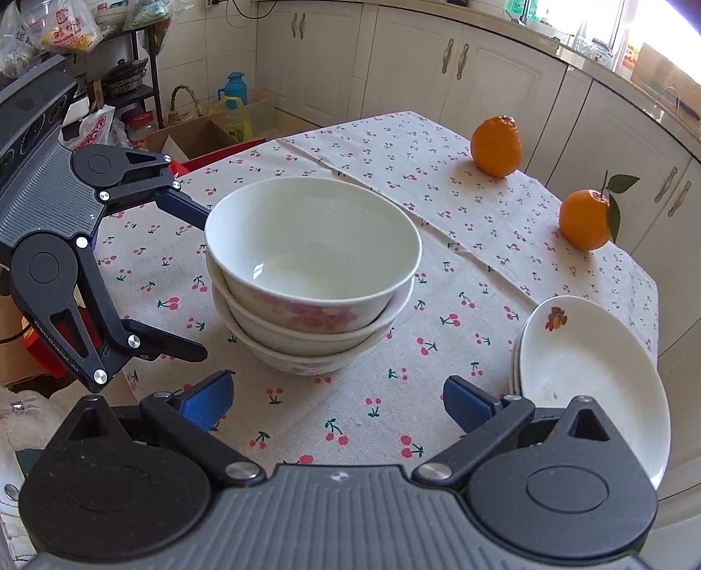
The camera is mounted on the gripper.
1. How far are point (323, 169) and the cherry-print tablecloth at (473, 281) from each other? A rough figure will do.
214 millimetres.
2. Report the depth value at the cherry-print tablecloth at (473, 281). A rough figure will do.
281 millimetres.
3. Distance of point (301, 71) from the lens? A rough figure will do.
1363 millimetres.
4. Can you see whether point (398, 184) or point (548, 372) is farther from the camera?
Point (398, 184).
